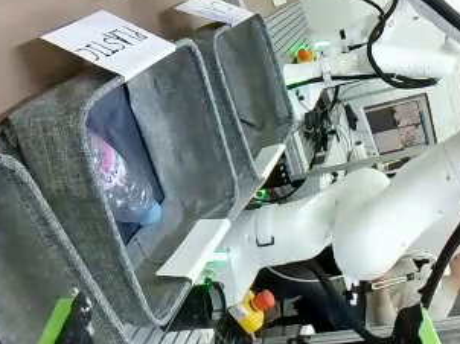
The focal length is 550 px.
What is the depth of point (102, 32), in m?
0.540
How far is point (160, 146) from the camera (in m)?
0.704
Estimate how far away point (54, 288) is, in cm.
39.8
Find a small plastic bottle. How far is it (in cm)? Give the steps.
Location: (128, 189)
Endpoints: (109, 144), (142, 224)
Size in the image = sqrt((142 - 109)^2 + (224 - 144)^2) = 87 px
Physical size ≈ 10.3 cm
Depth = focal length * physical size / size in the image = 550 * 10.3 / 87 = 65.1 cm
